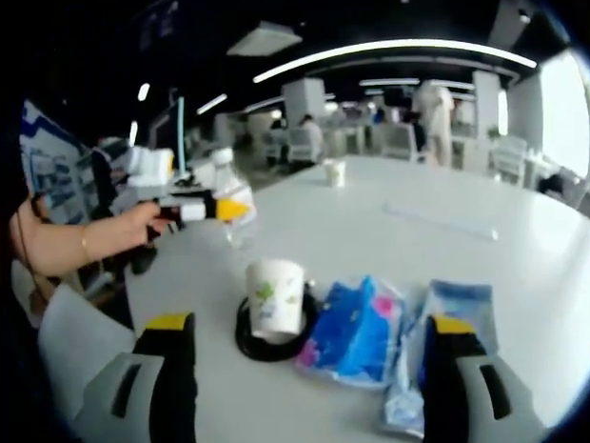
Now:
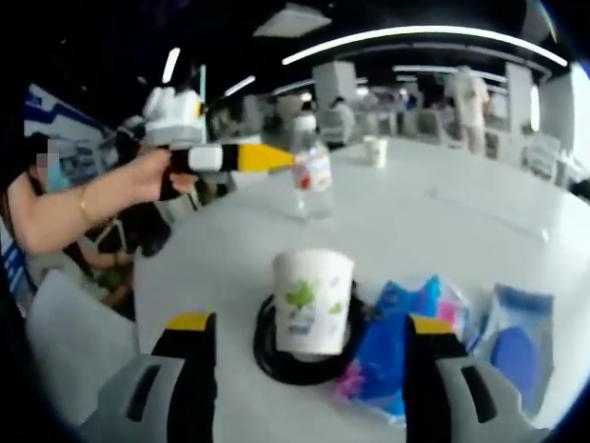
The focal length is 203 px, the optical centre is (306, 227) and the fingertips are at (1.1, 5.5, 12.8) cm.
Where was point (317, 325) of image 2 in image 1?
[278, 311]
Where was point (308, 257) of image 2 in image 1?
[270, 265]
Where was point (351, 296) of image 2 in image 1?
[304, 293]
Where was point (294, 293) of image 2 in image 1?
[261, 290]
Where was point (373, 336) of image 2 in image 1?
[323, 322]
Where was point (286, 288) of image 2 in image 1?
[256, 287]
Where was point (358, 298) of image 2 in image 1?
[310, 295]
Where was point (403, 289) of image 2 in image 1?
[346, 287]
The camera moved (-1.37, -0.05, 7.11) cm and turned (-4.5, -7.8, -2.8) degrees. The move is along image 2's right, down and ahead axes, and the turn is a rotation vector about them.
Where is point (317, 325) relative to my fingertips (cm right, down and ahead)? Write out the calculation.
In image 1: (278, 311)
Lens distortion: small
Corrected for the turn = (278, 311) rotated by (4.5, 7.8, 2.8) degrees = (303, 291)
Shift in y = 291 - 325 = -34 px
Pixels from centre = 291 - 227 = 64 px
Depth = (focal length * move down - pixels from centre * move ahead) / shift = (203 * (-0.05) - 64 * 7.11) / (-34) = (-10.15 - 455.04) / (-34) = -465.19 / (-34) = 13.7 cm
Right of the camera ~ 0.8 cm
Down from the camera ~ 7.2 cm
From the fingertips = (right, down, depth) - fingertips = (0.8, 7.2, 13.7) - (1.1, 5.5, 12.8) = (-0.3, 1.7, 0.9) cm
Between the fingers? maybe
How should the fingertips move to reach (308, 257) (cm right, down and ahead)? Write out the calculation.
In image 1: (270, 265)
Lens distortion: too large to triangulate
Estimated depth ~ 16.0 cm
Right of the camera = (x - centre x) * depth / focal length = (308 - 306) * 16.0 / 203 = 0.2 cm
Down from the camera = (y - centre y) * depth / focal length = (257 - 227) * 16.0 / 203 = 2.4 cm
From the fingertips = (right, down, depth) - fingertips = (0.2, 2.4, 16.0) - (1.1, 5.5, 12.8) = (-0.9, -3.1, 3.2) cm
Between the fingers? no
